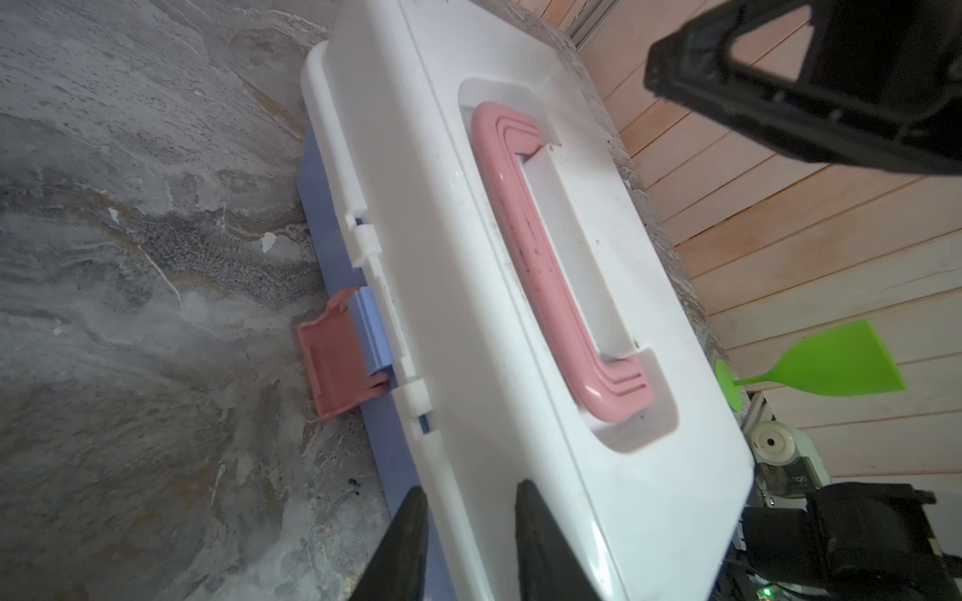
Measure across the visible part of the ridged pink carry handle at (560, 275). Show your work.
Real size ≈ 12.2 cm
Endpoints: (485, 102), (623, 420)
Size in the image = √((623 - 485)² + (420 - 102)²) = 347 px
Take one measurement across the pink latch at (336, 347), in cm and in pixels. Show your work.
Real size ≈ 4.5 cm
Endpoints: (324, 312), (357, 405)
Size in the image = √((357 - 324)² + (405 - 312)²) = 99 px
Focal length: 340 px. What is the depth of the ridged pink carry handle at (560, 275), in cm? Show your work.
Distance = focal length × real size / size in the image = 340 × 12.2 / 347 = 12.0 cm
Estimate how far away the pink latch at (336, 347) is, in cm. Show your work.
Distance = focal length × real size / size in the image = 340 × 4.5 / 99 = 15.5 cm
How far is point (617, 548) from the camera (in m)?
0.095
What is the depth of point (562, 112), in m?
0.173
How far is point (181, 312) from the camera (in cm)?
16.0
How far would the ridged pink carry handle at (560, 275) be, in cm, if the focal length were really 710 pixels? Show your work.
Distance = focal length × real size / size in the image = 710 × 12.2 / 347 = 25.0 cm
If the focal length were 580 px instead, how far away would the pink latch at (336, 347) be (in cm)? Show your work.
Distance = focal length × real size / size in the image = 580 × 4.5 / 99 = 26.4 cm
